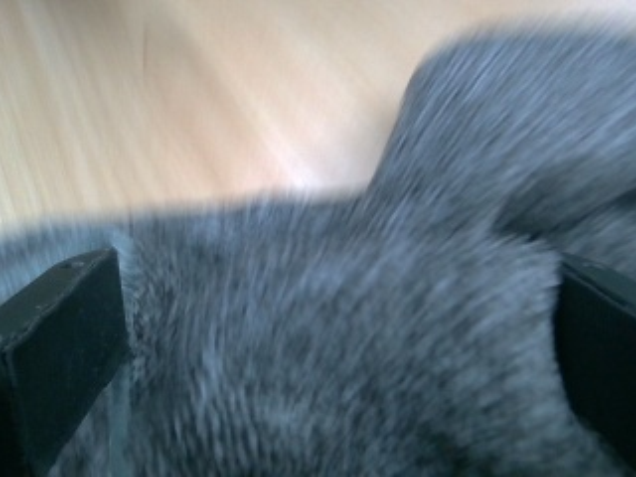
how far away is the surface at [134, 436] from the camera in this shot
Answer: 8.4 cm
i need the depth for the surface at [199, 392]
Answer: 8.5 cm
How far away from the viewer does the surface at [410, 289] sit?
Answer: 8.8 cm
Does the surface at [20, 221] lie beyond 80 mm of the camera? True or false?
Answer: true
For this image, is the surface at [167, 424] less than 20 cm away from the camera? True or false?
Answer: true
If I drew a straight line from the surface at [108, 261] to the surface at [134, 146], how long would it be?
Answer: 7.7 cm
